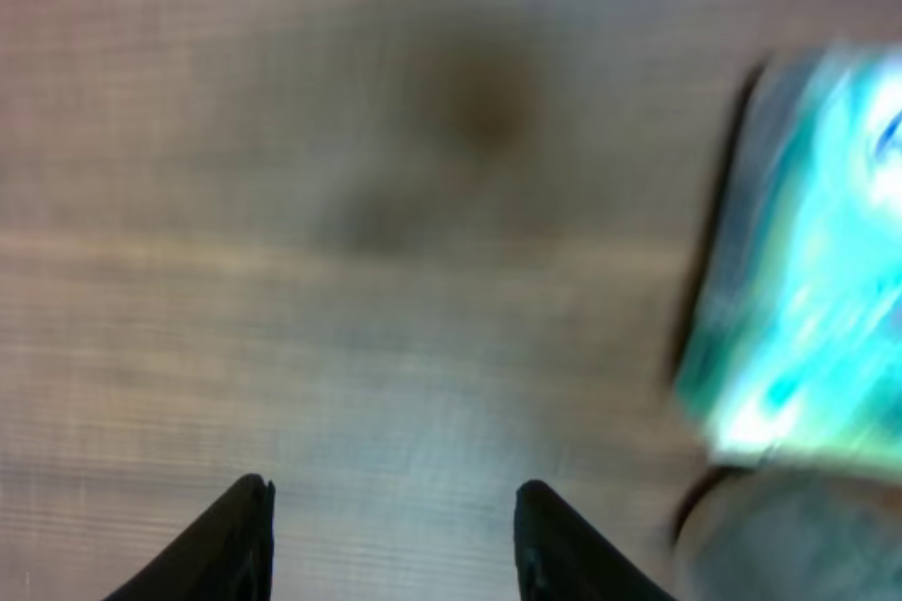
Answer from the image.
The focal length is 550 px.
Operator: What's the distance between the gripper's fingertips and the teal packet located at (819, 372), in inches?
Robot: The separation between the fingertips and the teal packet located at (819, 372) measures 3.4 inches.
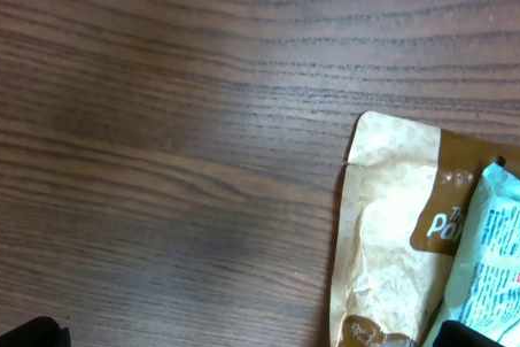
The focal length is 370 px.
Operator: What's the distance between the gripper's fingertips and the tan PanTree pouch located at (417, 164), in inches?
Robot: The separation between the fingertips and the tan PanTree pouch located at (417, 164) measures 5.5 inches.
